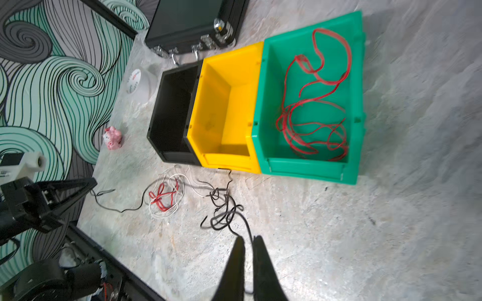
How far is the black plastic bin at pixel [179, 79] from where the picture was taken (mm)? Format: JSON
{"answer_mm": 373}

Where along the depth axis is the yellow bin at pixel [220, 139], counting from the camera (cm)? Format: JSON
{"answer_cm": 33.6}

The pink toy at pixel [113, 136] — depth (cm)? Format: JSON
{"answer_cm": 52.2}

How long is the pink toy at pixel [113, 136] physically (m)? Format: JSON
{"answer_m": 0.070}

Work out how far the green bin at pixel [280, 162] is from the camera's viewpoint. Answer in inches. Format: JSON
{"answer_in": 8.9}

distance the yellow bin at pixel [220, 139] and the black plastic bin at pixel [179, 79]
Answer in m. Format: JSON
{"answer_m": 0.161}

